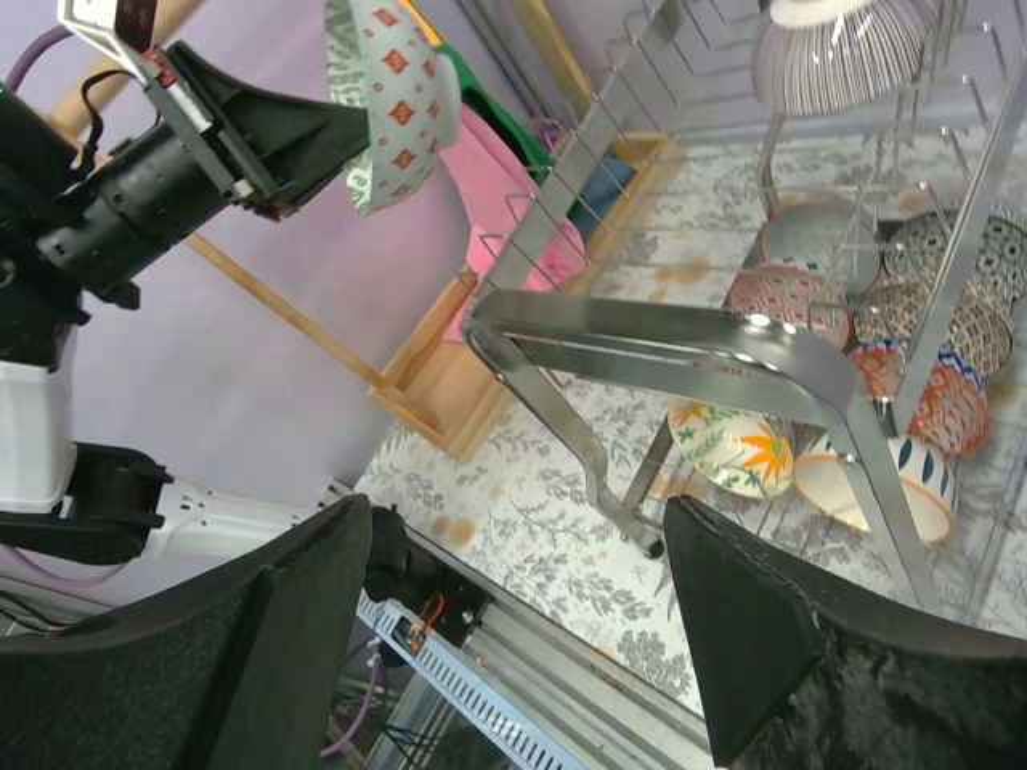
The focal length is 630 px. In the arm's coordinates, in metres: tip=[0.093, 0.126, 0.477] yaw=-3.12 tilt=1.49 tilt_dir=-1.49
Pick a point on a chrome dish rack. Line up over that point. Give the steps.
Chrome dish rack: at (644, 337)
Where the gripper would land: (863, 709)
Gap right in the image ≈ 0.010 m, ignoring height (the point only appears left of the landing spot because of the viewpoint)
Gap up in the image ≈ 0.084 m
Image right, in the arm's axes = (cos(yaw), sin(yaw)) = (cos(-3.12), sin(-3.12)) = (-1.000, -0.022)
Image up, in the arm's axes = (-sin(yaw), cos(yaw)) = (0.022, -1.000)
Move = gap right * image right + gap up * image up = 0.010 * (-1.000, -0.022) + 0.084 * (0.022, -1.000) = (-0.008, -0.084) m
New position = tip + move = (0.093, 0.126) + (-0.008, -0.084) = (0.085, 0.042) m
Distance to move = sqrt((-0.008)^2 + (-0.084)^2) = 0.084 m
Already lined up (within 0.02 m)? 0.084 >= 0.02, so no
